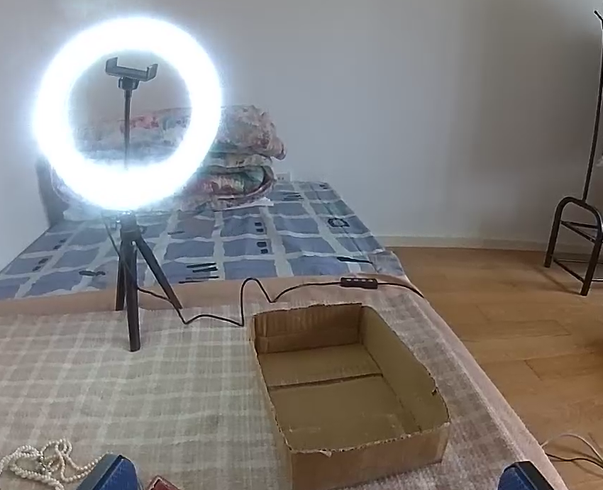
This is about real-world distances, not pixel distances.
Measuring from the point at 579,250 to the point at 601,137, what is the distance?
0.735 metres

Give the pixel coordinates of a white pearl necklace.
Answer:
(34,473)

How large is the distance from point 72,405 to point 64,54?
45.7 cm

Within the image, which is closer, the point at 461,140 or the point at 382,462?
the point at 382,462

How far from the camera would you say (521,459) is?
0.382 metres

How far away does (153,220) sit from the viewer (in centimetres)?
126.9

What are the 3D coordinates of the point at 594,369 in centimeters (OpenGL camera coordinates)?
(91.1, -34.1, -109.4)

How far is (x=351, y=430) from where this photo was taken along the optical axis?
435 millimetres

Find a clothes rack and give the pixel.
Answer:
[590,140]

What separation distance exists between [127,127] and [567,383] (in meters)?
1.223

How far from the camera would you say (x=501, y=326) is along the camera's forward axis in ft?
4.393

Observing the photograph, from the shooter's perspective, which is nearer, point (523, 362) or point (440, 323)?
point (440, 323)

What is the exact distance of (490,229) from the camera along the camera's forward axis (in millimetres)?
2066

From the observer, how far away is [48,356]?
1.850ft

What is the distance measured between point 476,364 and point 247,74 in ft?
4.919

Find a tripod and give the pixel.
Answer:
(130, 115)

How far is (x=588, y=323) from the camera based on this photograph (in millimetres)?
1375

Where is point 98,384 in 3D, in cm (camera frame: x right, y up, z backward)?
(-26.9, -17.2, -50.8)

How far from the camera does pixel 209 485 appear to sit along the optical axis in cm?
36.6
